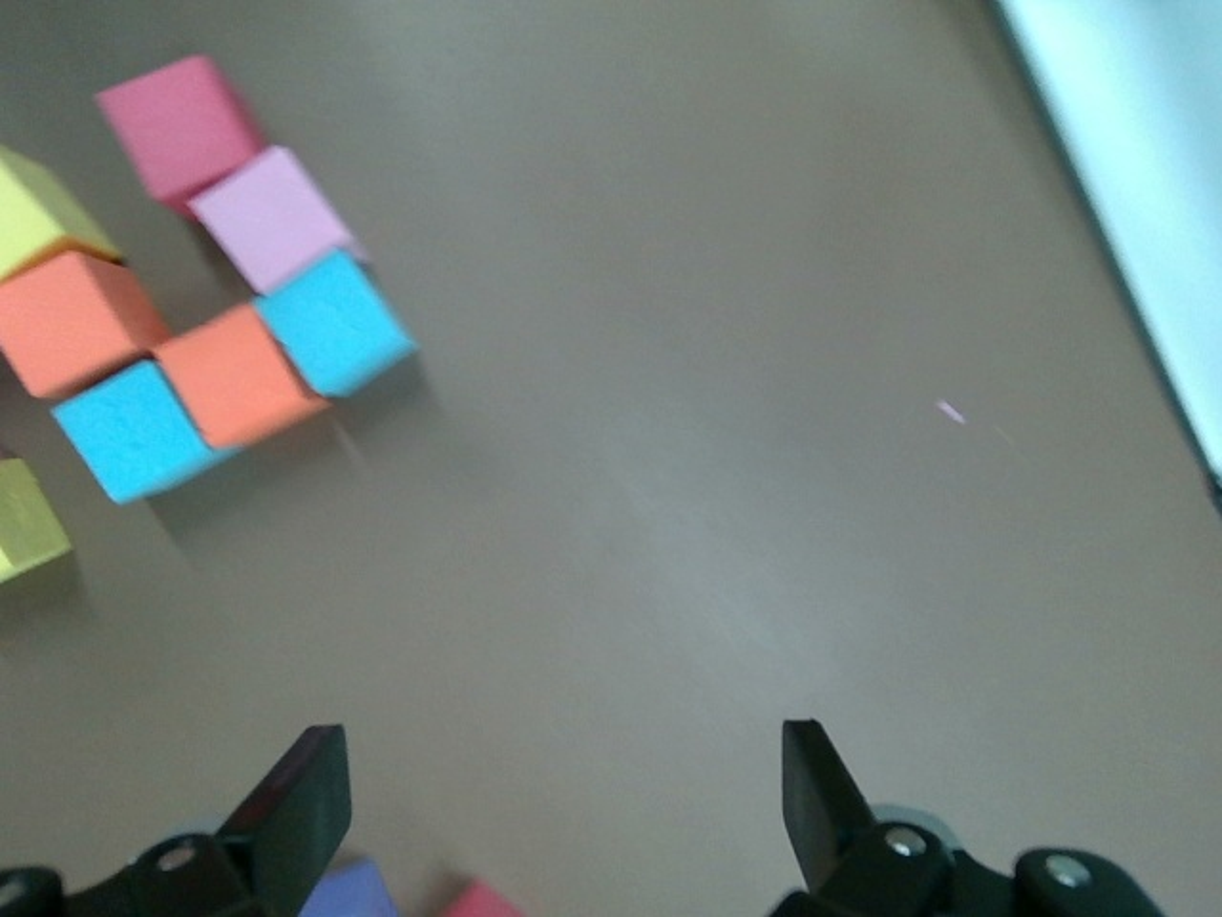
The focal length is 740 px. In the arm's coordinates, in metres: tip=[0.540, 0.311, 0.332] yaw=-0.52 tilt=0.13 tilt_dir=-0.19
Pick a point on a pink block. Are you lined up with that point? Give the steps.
Pink block: at (184, 128)
Going straight down, the gripper lands at: (533, 515)
Offset right in the image ≈ -0.185 m
Offset up in the image ≈ 0.225 m
Image right, in the arm's axes = (cos(yaw), sin(yaw)) = (cos(-0.52), sin(-0.52)) = (0.868, -0.497)
Image up, in the arm's axes = (-sin(yaw), cos(yaw)) = (0.497, 0.868)
Move = offset right × image right + offset up × image up = -0.185 × (0.868, -0.497) + 0.225 × (0.497, 0.868) = (-0.049, 0.287) m
New position = tip + move = (0.540, 0.311) + (-0.049, 0.287) = (0.491, 0.598) m
Length of the move = √((-0.049)² + 0.287²) = 0.291 m
Lined up (within 0.02 m)? 0.291 ≥ 0.02, so no
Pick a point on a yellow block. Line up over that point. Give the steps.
Yellow block: at (44, 220)
Going straight down, the gripper lands at: (533, 515)
Offset right in the image ≈ -0.258 m
Offset up in the image ≈ 0.174 m
Image right, in the arm's axes = (cos(yaw), sin(yaw)) = (cos(-0.52), sin(-0.52)) = (0.868, -0.497)
Image up, in the arm's axes = (-sin(yaw), cos(yaw)) = (0.497, 0.868)
Move = offset right × image right + offset up × image up = -0.258 × (0.868, -0.497) + 0.174 × (0.497, 0.868) = (-0.137, 0.279) m
New position = tip + move = (0.540, 0.311) + (-0.137, 0.279) = (0.403, 0.590) m
Length of the move = √((-0.137)² + 0.279²) = 0.311 m
Lined up before the move (within 0.02 m)? 0.311 ≥ 0.02, so no
